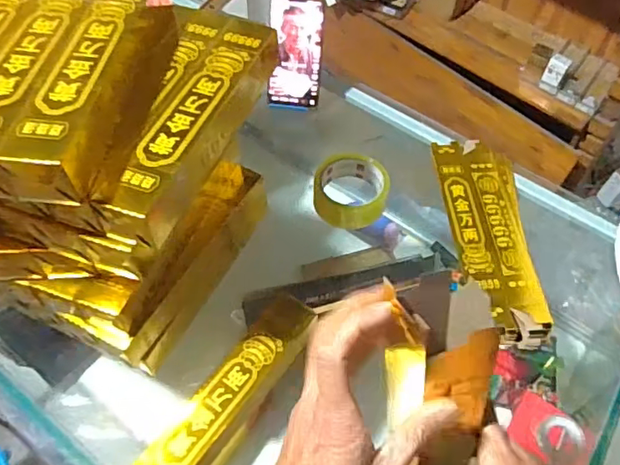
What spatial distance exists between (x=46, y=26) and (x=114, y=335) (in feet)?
0.87

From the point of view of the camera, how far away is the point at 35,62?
39.9 cm

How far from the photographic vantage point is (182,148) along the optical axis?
41.3 centimetres

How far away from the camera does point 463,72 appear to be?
1610mm

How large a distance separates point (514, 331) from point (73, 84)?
0.47 metres

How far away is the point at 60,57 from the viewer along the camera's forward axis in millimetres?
402

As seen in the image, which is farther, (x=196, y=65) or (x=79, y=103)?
(x=196, y=65)

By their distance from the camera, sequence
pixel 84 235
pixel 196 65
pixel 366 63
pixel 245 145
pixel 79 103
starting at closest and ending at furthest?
1. pixel 79 103
2. pixel 84 235
3. pixel 196 65
4. pixel 245 145
5. pixel 366 63

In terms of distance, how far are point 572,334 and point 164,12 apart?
0.75 meters

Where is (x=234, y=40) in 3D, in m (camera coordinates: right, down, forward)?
(-0.066, -0.173, 0.482)

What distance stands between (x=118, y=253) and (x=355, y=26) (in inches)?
59.11

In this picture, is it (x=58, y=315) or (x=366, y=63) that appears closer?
(x=58, y=315)

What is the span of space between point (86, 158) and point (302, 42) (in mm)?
431

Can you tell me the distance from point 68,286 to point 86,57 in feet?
0.67

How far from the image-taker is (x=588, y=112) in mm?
1397

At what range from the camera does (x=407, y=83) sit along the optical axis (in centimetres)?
170.3

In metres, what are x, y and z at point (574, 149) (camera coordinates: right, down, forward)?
(0.737, -0.236, 1.457)

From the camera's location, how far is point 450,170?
0.70 metres

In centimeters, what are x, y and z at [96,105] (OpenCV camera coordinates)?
(-15.0, -9.2, 39.5)

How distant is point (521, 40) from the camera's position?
156.9cm

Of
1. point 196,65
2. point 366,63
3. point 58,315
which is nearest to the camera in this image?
point 196,65

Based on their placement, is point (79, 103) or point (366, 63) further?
point (366, 63)

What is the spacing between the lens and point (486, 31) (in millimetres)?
1580
